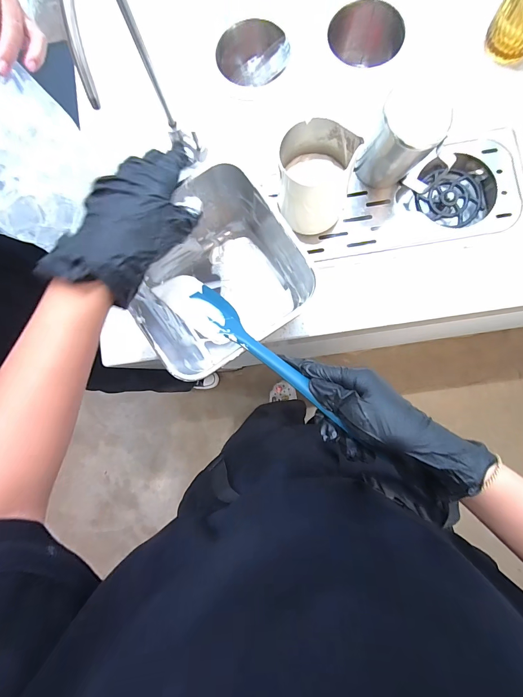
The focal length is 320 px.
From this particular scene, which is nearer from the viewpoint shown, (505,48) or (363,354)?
(505,48)

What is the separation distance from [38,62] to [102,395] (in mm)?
1015

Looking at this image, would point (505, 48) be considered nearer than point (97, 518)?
Yes

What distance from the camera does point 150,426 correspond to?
3.869ft

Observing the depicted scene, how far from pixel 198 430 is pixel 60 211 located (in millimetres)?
977

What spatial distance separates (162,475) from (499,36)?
1336 millimetres

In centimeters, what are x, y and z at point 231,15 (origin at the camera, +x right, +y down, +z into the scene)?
(-4.6, -51.4, 49.7)

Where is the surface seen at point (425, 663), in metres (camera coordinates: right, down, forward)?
(0.098, 0.190, 0.194)

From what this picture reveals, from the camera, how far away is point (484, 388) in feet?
3.586

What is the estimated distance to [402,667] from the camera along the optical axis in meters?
0.196

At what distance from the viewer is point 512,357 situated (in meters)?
1.134

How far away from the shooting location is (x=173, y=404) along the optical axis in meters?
1.179

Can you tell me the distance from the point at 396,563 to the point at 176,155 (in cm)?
37.4

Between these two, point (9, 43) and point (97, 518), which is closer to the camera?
point (9, 43)

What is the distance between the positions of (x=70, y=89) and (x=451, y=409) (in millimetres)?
1315

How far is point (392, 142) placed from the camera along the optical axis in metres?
0.369

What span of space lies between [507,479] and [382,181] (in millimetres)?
389

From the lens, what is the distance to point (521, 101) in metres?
0.448

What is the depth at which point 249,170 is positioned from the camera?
45.8 cm

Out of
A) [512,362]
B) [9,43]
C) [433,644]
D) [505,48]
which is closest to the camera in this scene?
[433,644]

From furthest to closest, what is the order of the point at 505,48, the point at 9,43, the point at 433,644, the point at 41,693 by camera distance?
the point at 505,48 > the point at 9,43 > the point at 433,644 > the point at 41,693

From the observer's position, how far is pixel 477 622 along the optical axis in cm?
19.8

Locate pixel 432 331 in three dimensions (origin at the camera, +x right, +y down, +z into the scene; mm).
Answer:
(615, -60, 1161)
